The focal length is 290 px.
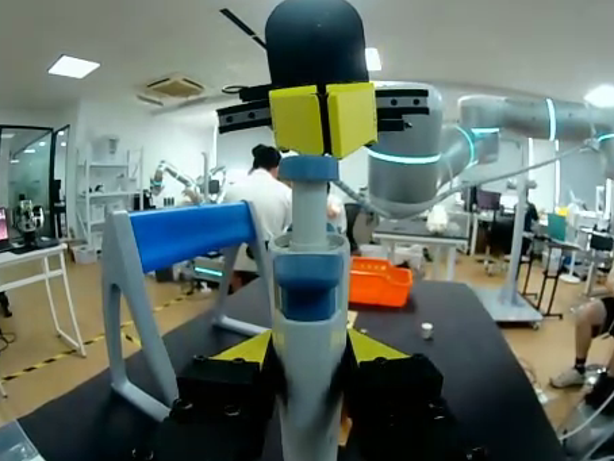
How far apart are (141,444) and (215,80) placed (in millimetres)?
4300

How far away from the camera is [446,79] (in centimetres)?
319.2

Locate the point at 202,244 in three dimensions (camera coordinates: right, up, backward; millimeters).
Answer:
(-144, -19, -376)

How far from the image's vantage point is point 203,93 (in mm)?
4111

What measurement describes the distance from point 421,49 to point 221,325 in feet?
10.676

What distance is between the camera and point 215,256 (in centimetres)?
288.0

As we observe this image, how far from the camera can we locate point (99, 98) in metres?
3.442

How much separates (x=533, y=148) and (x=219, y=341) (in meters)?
6.413

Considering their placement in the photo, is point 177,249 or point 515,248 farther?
point 515,248

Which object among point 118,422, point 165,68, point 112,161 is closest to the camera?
point 118,422

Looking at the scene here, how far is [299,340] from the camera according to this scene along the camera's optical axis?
9.2 centimetres

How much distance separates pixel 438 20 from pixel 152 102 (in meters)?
4.286

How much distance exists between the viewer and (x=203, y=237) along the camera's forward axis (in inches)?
15.00

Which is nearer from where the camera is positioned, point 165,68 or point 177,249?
point 177,249

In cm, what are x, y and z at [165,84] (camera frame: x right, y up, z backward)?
(-205.8, 211.3, -341.9)

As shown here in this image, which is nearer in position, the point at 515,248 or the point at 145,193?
the point at 515,248

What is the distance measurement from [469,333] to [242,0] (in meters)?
2.606

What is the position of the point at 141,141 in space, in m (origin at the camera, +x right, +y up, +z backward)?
(-3.070, 1.639, -4.503)

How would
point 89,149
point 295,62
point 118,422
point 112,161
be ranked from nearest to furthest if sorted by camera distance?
1. point 295,62
2. point 118,422
3. point 89,149
4. point 112,161

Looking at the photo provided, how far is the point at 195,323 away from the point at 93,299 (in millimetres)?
2475

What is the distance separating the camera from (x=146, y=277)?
2.951m

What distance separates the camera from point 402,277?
0.804 metres

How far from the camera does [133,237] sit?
263mm
